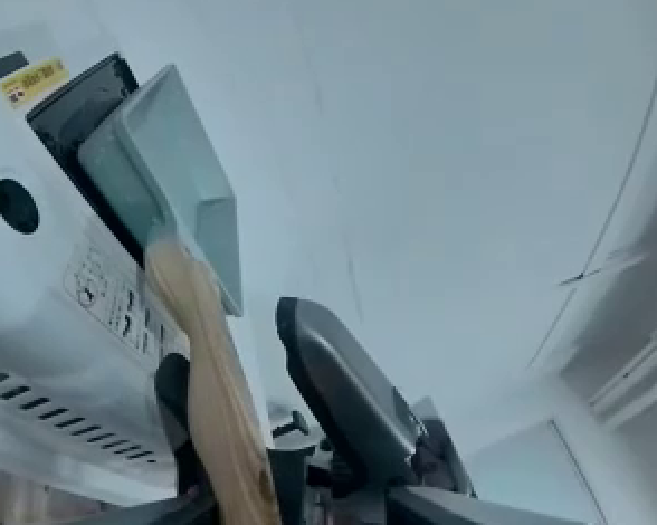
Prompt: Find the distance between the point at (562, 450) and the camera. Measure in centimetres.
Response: The camera is 192.3cm from the point at (562, 450).

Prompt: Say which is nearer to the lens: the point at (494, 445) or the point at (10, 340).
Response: It's the point at (10, 340).

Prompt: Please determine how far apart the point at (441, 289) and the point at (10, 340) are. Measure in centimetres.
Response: Straight line: 115.6cm.

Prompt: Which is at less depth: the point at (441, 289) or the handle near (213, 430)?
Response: The nearer one is the handle near (213, 430).

